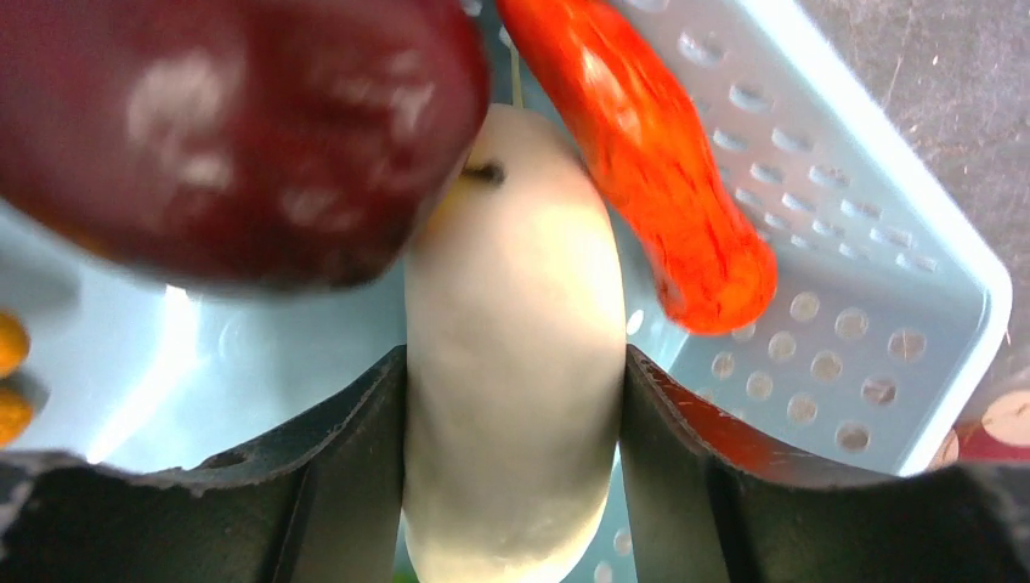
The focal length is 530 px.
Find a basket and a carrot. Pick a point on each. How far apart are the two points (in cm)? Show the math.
Basket: at (853, 371), depth ≈ 15.3 cm
Carrot: at (627, 112), depth ≈ 10.7 cm
Offset across the image ≈ 9.6 cm
Depth offset = 15.3 − 10.7 = 4.6 cm
Distance = √(offset across the image² + depth offset²) = √(9.6² + 4.6²) = 10.6 cm
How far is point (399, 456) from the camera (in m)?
0.118
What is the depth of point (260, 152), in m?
0.069
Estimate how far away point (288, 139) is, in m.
0.070
